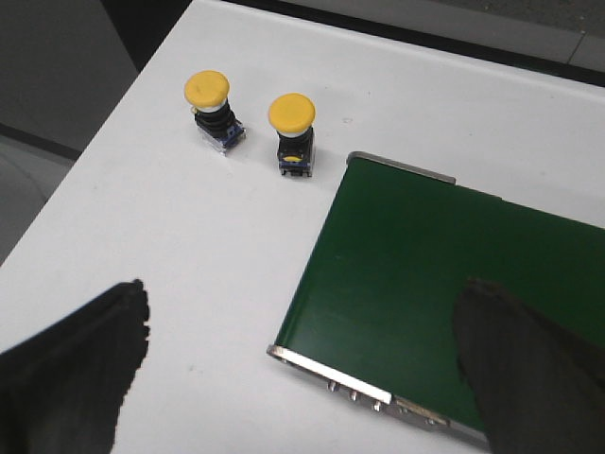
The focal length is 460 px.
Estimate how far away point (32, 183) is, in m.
1.393
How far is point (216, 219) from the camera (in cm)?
41.2
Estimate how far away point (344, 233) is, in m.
0.325
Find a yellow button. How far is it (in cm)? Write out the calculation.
Pixel: (293, 109)
Edges: (268, 113), (314, 113)
Apparent size = 314 - 268 = 46 px
Actual size ≈ 3.6 cm
Distance from the camera = focal length * actual size / apparent size = 460 * 3.6 / 46 = 36.0 cm
